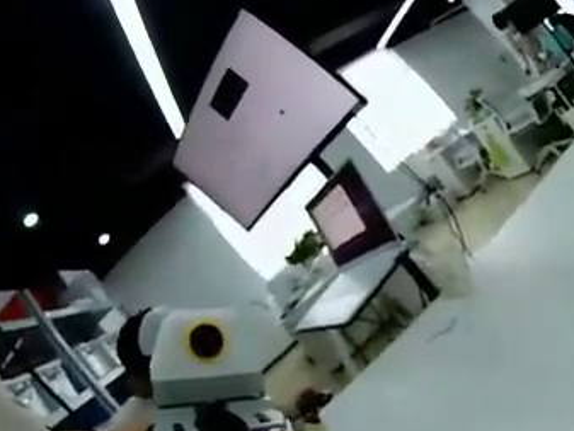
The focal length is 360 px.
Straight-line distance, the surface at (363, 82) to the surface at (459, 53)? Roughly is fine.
Approx. 1.8 meters
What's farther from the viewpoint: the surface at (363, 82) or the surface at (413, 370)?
The surface at (363, 82)
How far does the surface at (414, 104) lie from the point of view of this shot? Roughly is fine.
Approx. 5.0 meters
